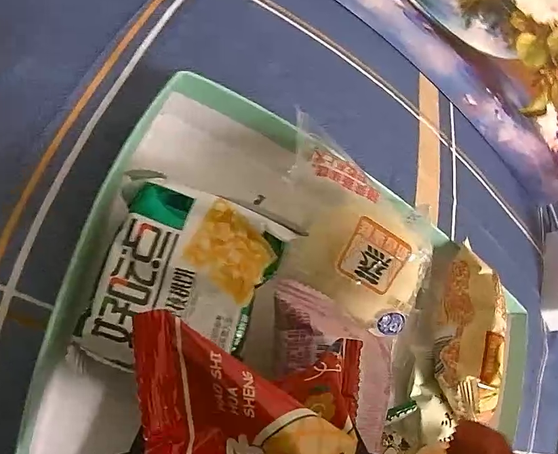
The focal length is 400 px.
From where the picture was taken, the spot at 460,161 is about 32cm away.
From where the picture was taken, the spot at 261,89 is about 22cm away.
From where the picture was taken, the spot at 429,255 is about 18cm away.
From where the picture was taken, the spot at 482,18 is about 28cm away.
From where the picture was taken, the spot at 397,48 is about 32cm away.
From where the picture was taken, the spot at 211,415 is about 8cm away.
